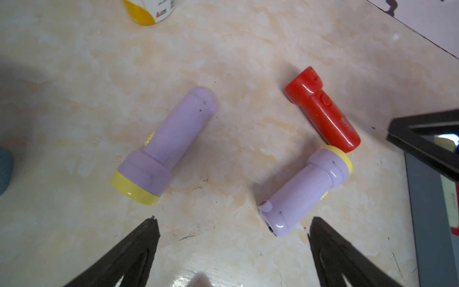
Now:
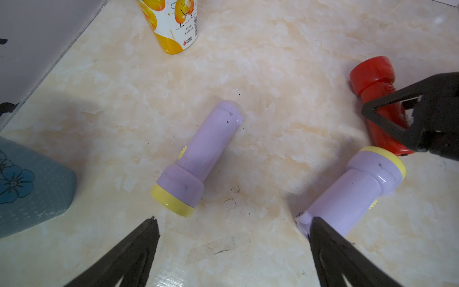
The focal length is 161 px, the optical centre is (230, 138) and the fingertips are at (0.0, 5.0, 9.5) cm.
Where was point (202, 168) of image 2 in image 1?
[170, 156]
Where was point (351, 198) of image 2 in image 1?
[308, 190]
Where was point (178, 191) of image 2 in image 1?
[143, 180]
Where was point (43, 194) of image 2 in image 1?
out of view
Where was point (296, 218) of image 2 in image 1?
[259, 206]
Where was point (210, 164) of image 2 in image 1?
[179, 153]
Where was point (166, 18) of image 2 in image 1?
out of view
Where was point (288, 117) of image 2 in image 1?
[261, 111]
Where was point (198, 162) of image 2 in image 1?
[167, 150]
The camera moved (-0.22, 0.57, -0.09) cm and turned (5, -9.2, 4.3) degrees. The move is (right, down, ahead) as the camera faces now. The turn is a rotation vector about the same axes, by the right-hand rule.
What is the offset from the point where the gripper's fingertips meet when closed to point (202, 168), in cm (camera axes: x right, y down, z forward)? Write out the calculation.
Match in image 1: (170, 156)
Lens distortion: small
With the camera's turn undone = (170, 156) rotated by (-5, 9.2, -4.3) degrees = (199, 173)
Shift in y = 173 - 168 = 5 px, too small to triangulate
Depth by eye ~ 16.3 cm
Right of the camera ~ -2.9 cm
Down from the camera ~ 2.8 cm
Offset = (right, down, depth) - fingertips = (-2.9, 2.8, 16.3) - (0.0, 5.0, 9.5) = (-2.9, -2.2, 6.8) cm
If I closed now, would that point be between the fingertips? no
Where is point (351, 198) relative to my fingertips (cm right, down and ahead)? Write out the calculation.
Match in image 1: (308, 190)
Lens distortion: small
With the camera's turn undone = (308, 190) rotated by (-5, 9.2, -4.3) degrees = (351, 204)
Shift in y = 204 - 198 = 6 px, too small to triangulate
Depth by eye ~ 15.8 cm
Right of the camera ~ 11.9 cm
Down from the camera ~ 5.6 cm
Offset = (right, down, depth) - fingertips = (11.9, 5.6, 15.8) - (0.0, 5.0, 9.5) = (11.9, 0.6, 6.3) cm
If I closed now, would that point be between the fingertips? no
